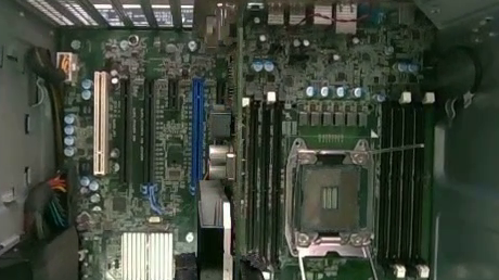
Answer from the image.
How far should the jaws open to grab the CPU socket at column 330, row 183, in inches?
3.0 in
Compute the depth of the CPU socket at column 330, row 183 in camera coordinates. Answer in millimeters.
370 mm
